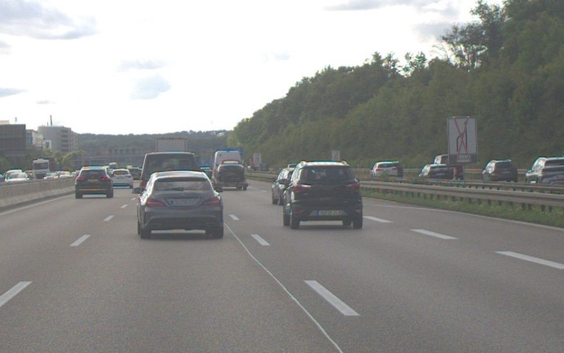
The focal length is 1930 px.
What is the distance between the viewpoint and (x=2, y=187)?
66948 mm

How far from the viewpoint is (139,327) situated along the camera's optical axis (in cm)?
1712

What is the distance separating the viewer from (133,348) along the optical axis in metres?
15.5

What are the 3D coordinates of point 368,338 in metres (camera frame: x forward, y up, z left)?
(16.32, -1.36, -0.73)

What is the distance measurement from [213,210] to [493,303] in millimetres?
19204

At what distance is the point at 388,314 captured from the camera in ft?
61.3

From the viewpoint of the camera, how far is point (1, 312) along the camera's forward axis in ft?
62.8

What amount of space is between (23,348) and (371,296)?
21.0ft

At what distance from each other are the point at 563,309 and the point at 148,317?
4.07 m

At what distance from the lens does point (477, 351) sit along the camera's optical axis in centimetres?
1510

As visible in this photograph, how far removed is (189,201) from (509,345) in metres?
23.6

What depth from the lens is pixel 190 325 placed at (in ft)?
57.8

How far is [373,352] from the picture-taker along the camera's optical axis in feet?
49.3

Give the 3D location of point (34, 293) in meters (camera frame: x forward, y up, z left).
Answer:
(22.01, -1.32, 2.84)

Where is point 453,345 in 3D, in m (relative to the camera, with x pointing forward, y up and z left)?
(15.60, -1.35, -1.38)

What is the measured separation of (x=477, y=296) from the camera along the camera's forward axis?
69.0 feet

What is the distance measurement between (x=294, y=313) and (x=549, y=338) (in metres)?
3.40

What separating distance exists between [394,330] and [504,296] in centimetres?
421
